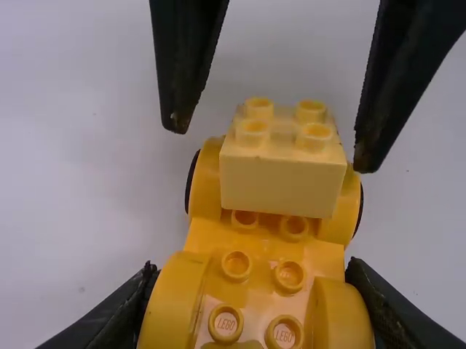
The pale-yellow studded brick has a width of 1.3in.
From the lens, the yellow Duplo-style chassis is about 3.6in away.
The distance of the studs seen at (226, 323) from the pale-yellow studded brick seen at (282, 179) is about 1.7in.
